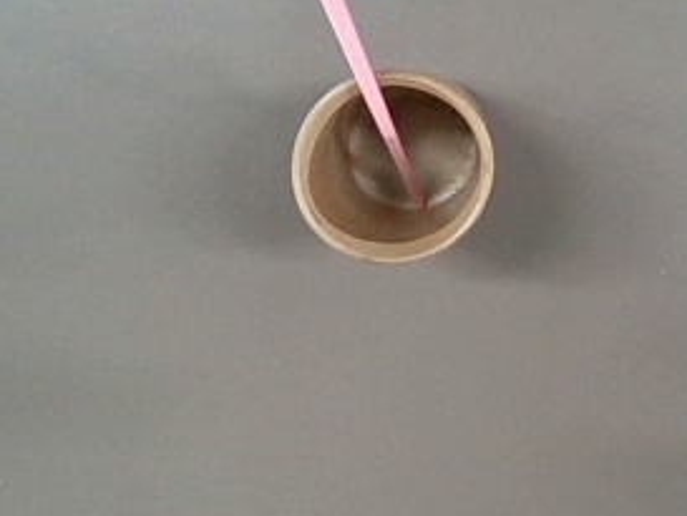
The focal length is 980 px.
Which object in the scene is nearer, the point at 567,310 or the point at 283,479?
the point at 567,310

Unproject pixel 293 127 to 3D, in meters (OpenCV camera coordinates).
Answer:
(-0.026, -0.070, 0.533)

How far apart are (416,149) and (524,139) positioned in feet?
0.19

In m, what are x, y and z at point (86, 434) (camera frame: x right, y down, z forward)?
(-0.149, 0.104, 0.587)

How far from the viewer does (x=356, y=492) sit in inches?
22.36

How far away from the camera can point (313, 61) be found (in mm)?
524

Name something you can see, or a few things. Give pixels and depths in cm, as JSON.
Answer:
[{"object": "chopstick", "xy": [340, 18], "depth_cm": 34.7}]

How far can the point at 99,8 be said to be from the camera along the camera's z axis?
1.761 feet

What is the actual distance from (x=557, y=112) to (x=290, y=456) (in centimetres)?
24.8

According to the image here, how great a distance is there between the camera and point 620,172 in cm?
50.9

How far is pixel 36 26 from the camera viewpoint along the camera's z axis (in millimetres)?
544

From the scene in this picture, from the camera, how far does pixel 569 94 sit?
50.6cm

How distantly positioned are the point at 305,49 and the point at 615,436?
274 mm

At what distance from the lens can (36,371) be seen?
1.915ft

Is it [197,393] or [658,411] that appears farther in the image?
[197,393]

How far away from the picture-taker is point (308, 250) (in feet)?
1.79

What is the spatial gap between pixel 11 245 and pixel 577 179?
0.32 metres

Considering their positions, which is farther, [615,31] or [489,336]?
[489,336]
